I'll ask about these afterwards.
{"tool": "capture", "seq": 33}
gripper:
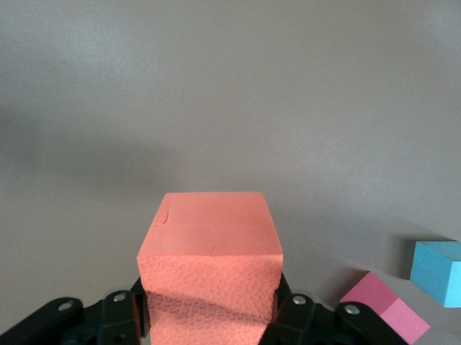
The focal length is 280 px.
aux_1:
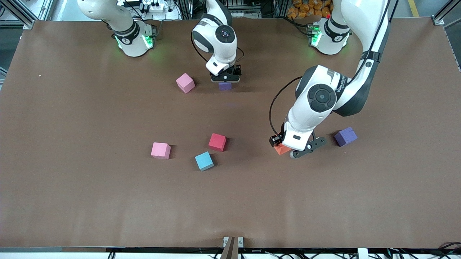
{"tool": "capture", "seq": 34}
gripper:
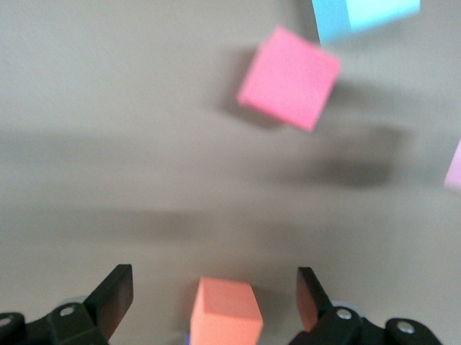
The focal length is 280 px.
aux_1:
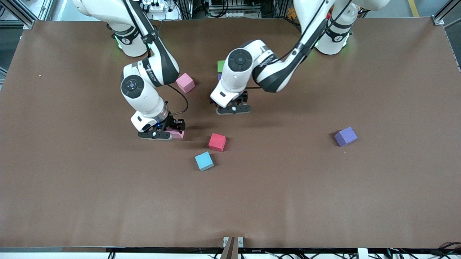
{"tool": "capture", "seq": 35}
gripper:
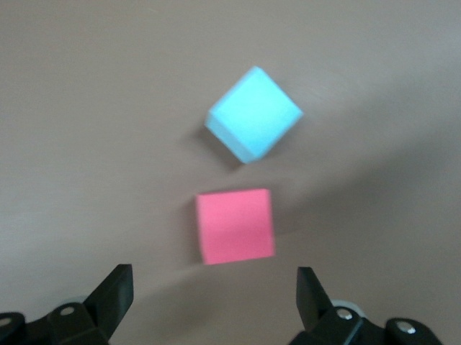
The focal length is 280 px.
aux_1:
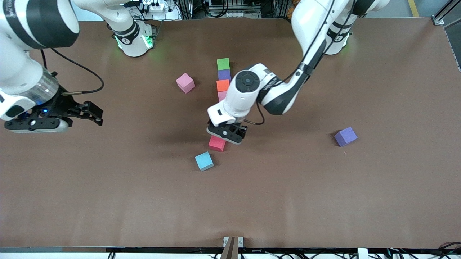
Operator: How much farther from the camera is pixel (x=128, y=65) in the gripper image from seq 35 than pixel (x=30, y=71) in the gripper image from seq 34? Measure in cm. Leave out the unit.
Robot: 3.9
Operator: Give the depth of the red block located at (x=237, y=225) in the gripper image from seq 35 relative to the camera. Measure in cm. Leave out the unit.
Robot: 23.7
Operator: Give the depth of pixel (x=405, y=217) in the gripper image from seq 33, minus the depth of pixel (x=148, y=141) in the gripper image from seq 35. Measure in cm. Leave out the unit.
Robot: 7.8
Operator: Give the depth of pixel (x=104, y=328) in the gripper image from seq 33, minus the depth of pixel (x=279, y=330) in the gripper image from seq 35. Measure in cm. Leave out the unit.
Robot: -21.1
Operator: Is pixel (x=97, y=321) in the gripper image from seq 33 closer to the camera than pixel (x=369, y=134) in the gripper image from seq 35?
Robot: Yep
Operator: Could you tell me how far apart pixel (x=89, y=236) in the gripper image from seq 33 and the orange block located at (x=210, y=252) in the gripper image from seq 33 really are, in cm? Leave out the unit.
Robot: 28.2
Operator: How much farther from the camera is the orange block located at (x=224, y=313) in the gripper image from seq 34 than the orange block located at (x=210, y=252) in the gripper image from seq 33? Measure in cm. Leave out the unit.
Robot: 13.7
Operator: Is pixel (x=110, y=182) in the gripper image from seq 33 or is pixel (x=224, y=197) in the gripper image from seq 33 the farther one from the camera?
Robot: pixel (x=110, y=182) in the gripper image from seq 33
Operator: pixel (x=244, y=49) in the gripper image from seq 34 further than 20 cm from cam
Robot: Yep
